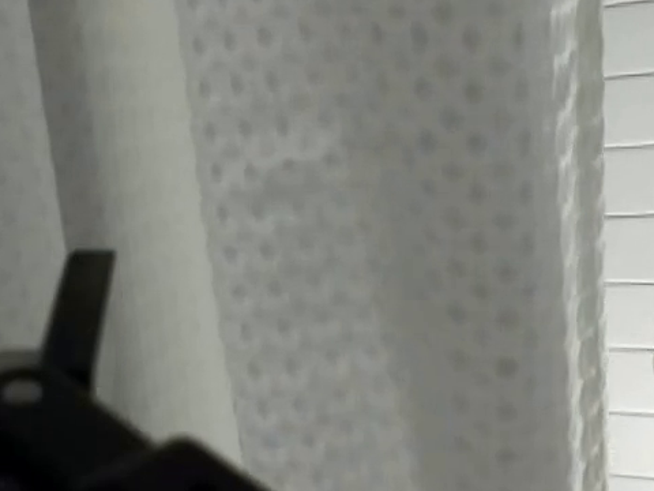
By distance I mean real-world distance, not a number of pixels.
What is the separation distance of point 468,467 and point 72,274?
0.340 feet

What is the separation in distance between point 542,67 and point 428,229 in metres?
0.037

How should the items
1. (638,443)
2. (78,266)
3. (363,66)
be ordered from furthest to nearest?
(638,443), (363,66), (78,266)

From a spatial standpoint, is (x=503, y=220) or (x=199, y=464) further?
(x=503, y=220)

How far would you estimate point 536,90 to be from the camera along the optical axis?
18.5cm

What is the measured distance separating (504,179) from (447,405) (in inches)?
1.96

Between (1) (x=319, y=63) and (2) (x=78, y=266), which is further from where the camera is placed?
(1) (x=319, y=63)

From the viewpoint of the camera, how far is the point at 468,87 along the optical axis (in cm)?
18.2

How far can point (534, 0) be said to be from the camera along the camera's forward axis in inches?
7.11

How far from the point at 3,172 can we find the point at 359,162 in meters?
0.080

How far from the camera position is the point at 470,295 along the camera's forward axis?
19.6 centimetres

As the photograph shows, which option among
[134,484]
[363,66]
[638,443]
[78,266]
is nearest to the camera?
[134,484]

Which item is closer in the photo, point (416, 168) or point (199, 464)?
point (199, 464)

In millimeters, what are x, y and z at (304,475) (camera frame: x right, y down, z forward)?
(-6, 53, 234)

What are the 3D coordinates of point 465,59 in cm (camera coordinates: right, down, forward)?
(2.4, -3.3, 18.1)

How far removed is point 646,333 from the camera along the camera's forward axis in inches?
47.22

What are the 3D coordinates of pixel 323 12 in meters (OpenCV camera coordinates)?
(-0.001, -0.045, 0.193)

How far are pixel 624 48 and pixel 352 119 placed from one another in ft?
3.204

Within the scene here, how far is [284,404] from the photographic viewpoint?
23.2 cm

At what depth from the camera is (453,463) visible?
21.3cm

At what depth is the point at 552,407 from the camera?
7.93 inches

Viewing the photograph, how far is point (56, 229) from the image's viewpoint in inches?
8.63
